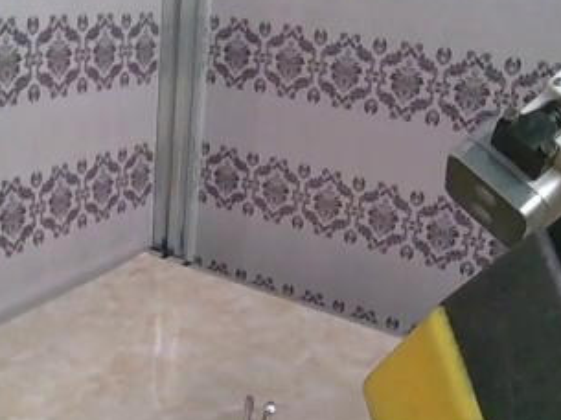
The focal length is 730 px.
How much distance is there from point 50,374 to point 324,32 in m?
0.402

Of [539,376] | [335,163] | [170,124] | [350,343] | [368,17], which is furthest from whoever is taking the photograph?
[170,124]

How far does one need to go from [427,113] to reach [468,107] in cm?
3.7

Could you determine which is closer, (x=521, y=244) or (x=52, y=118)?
(x=521, y=244)

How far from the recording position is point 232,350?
1.917 ft

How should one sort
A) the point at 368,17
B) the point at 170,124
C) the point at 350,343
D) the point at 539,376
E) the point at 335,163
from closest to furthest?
the point at 539,376 → the point at 350,343 → the point at 368,17 → the point at 335,163 → the point at 170,124

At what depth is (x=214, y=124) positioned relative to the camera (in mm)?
785

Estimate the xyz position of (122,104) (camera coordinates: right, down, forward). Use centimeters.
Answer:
(-15.8, -10.5, 72.4)

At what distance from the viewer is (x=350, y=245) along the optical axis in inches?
29.25

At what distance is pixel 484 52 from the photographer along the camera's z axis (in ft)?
2.099

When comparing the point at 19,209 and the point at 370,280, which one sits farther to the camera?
the point at 370,280

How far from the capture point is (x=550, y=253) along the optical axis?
0.651 feet

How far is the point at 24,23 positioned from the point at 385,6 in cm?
31.5

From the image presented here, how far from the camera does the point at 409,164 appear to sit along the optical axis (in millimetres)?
695

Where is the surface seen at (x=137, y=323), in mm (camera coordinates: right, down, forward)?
(-123, 97, 611)

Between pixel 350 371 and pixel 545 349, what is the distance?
39.8 centimetres

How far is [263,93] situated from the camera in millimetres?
748

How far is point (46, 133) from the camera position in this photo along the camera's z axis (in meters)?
0.639

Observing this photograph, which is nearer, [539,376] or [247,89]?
[539,376]

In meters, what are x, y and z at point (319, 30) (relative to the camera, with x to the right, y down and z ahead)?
(0.036, -0.170, 0.705)

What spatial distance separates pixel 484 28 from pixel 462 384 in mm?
502

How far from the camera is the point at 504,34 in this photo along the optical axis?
2.066 ft

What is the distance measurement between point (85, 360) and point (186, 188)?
29.7cm
